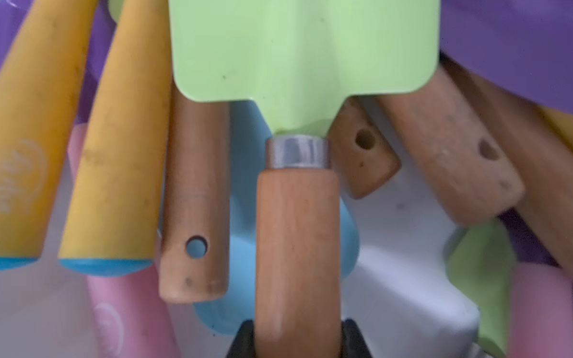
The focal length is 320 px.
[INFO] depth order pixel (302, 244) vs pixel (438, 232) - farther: pixel (438, 232)
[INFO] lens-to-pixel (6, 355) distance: 0.165m
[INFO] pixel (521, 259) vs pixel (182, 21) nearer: pixel (182, 21)
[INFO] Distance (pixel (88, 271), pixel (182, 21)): 0.069m
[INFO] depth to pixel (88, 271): 0.095m
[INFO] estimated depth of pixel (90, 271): 0.095m
